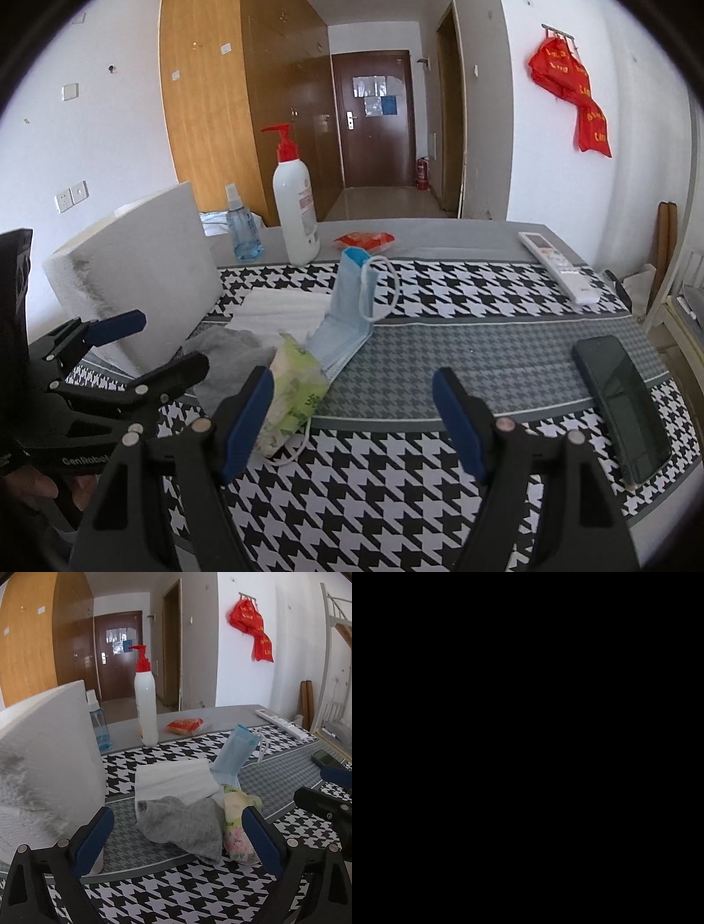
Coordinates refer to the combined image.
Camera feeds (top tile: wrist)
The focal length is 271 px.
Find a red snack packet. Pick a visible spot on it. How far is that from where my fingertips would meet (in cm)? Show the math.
Where the fingertips would meet: pixel (354, 373), depth ~ 12.9 cm
Red snack packet: pixel (366, 240), depth ~ 37.4 cm
Ahead = object depth - fingertip depth = 37.4 - 12.9 = 24.5 cm
Right of the fingertips ~ 1.8 cm
Down from the fingertips ~ -12.0 cm
Straight-line distance = sqrt(ahead**2 + right**2 + down**2) = sqrt(24.5**2 + 1.8**2 + (-12.0)**2) = 27.3 cm
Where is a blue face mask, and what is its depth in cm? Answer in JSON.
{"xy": [352, 303], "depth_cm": 23.0}
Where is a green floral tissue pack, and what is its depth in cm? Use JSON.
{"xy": [295, 392], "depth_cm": 17.1}
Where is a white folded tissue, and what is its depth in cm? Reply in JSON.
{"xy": [282, 313], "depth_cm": 28.2}
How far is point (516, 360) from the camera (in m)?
0.21
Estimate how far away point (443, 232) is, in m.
0.43
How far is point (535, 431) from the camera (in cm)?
15.1
